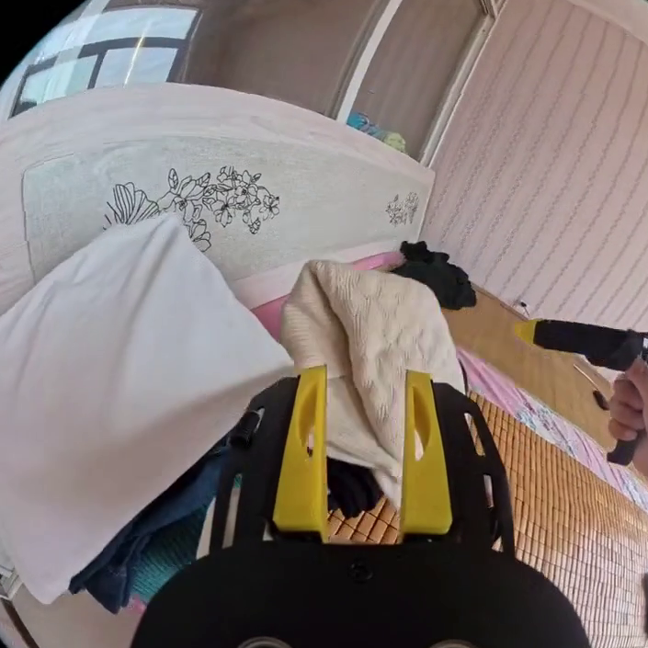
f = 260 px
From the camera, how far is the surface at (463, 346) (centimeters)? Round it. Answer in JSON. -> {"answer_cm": 92}
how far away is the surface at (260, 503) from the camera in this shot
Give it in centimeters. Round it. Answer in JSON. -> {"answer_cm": 6}
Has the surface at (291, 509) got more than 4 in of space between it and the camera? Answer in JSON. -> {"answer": false}
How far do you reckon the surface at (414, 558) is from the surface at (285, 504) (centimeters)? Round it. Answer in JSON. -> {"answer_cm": 4}
